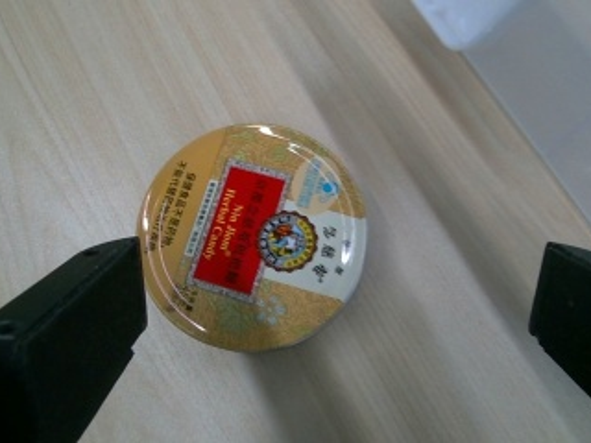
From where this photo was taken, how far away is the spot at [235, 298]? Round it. 12 centimeters
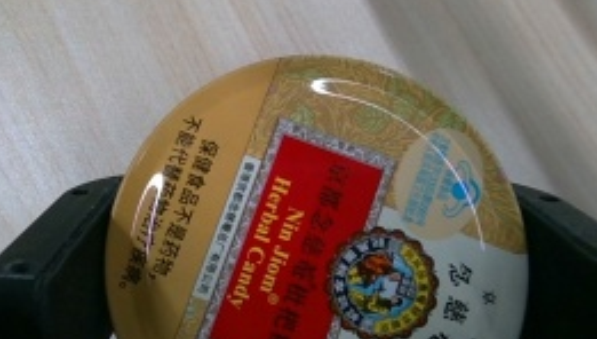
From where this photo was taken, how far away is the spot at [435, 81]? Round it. 12 centimeters
